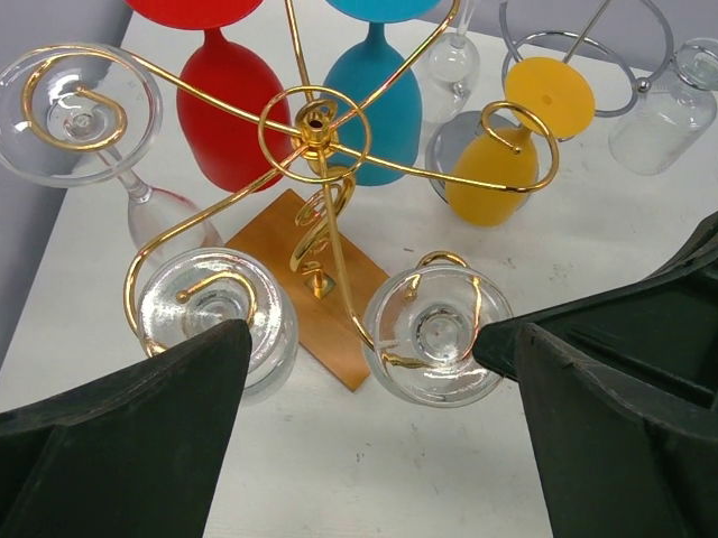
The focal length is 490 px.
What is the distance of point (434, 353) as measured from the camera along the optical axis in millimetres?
186

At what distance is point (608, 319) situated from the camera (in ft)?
0.547

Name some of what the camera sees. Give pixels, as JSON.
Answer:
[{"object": "gold wire wine glass rack", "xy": [314, 119]}]

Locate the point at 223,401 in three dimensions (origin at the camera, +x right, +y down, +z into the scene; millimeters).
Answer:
(-35, 35, 130)

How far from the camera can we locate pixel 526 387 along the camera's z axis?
0.133 meters

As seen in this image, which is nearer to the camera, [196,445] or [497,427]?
[196,445]

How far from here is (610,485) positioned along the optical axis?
7.8cm

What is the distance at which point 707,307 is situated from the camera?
15.8 cm

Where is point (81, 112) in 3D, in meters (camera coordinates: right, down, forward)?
(-0.120, -0.068, 0.220)

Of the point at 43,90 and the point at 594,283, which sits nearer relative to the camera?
the point at 43,90

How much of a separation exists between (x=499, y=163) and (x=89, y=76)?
327 millimetres

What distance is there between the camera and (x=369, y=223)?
587 millimetres

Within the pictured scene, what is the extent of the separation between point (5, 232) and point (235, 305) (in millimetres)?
442

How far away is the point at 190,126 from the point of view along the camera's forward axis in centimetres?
33.2

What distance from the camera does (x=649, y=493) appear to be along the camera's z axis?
6.6 cm

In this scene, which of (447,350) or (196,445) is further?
(447,350)

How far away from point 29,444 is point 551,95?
1.302 feet

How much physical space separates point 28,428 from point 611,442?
0.089 m
